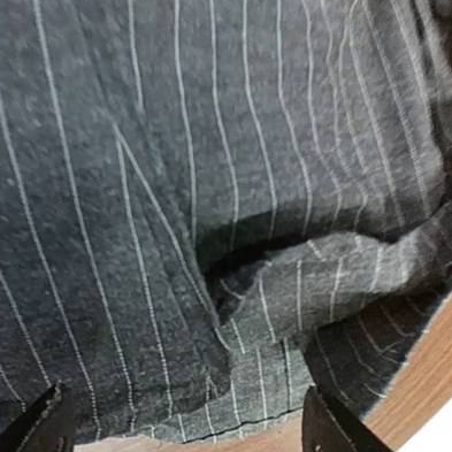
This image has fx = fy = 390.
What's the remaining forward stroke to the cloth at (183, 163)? Roughly 48 millimetres ahead of the tips.
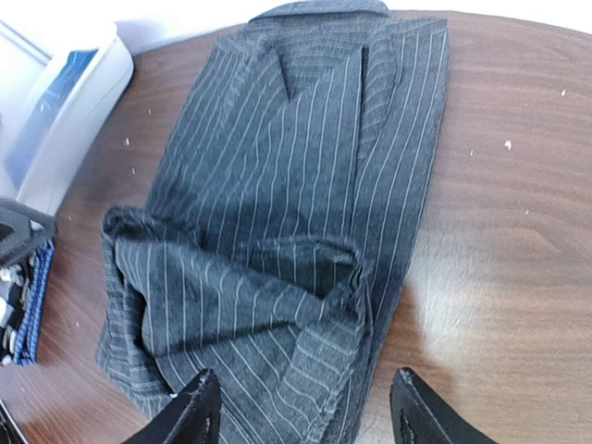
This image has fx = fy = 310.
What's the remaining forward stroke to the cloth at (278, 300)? Roughly 63 millimetres ahead of the tips.
